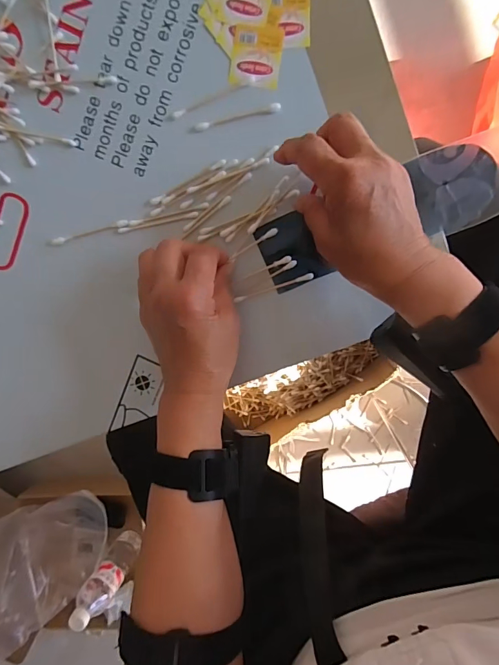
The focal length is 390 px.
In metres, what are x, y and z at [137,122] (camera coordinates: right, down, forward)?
(-0.094, -0.177, 0.338)

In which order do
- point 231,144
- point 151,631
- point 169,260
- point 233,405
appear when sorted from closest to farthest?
point 151,631 → point 169,260 → point 231,144 → point 233,405

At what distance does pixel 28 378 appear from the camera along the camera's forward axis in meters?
0.389

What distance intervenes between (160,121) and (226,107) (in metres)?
0.057

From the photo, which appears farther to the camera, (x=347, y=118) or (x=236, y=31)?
(x=236, y=31)

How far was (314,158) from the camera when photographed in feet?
0.834

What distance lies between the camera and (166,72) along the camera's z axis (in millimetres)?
329

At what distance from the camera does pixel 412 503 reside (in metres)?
0.351

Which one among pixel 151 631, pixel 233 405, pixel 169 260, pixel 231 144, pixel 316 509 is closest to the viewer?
pixel 151 631

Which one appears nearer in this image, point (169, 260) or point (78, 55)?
point (169, 260)

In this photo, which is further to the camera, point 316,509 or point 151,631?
point 316,509

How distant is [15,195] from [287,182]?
0.241 metres

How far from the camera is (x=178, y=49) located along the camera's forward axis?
32.5 cm

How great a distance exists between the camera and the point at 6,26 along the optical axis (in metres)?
0.331

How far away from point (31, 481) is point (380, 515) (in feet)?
2.457

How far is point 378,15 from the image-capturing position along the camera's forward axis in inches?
28.51

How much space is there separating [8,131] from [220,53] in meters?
0.192

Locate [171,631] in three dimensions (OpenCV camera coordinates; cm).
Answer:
(-4.8, 18.6, 24.1)

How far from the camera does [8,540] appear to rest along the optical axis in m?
0.814

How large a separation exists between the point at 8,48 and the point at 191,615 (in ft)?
1.482

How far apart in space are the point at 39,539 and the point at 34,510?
0.256 feet

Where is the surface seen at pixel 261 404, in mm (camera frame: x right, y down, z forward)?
(25, 148, 799)

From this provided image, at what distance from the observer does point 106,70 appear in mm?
333
